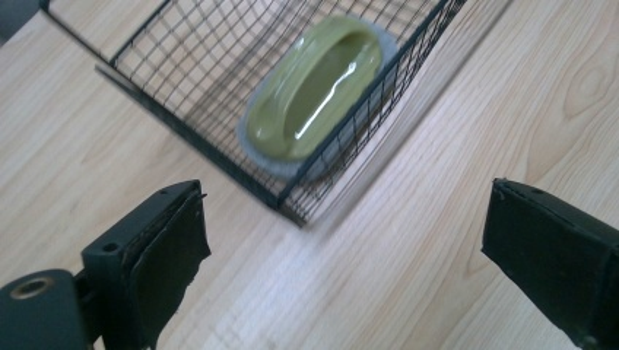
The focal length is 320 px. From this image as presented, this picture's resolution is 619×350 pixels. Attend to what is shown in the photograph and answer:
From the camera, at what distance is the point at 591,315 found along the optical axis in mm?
63

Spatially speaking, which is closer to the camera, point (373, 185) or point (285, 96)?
point (285, 96)

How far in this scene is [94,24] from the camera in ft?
1.047

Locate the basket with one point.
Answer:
(183,127)

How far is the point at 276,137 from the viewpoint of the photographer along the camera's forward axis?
19.7 cm

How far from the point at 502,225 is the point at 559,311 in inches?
0.90

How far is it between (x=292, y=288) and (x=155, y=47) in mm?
250

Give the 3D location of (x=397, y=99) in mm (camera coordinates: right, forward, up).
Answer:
(65, 235, 56)

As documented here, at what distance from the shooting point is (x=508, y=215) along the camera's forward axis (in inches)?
3.26

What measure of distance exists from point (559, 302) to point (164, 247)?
0.089m

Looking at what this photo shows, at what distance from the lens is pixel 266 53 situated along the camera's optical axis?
0.269 m

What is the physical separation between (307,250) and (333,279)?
2.6 cm

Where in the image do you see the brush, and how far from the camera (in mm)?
(314, 88), 202 mm

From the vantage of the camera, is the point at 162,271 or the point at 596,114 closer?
the point at 162,271

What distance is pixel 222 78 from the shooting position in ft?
0.882

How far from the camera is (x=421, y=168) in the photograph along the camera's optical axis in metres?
0.221

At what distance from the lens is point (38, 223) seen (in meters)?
0.264

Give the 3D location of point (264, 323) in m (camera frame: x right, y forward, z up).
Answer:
(-0.030, 0.210, -0.098)

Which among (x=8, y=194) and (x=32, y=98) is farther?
(x=32, y=98)
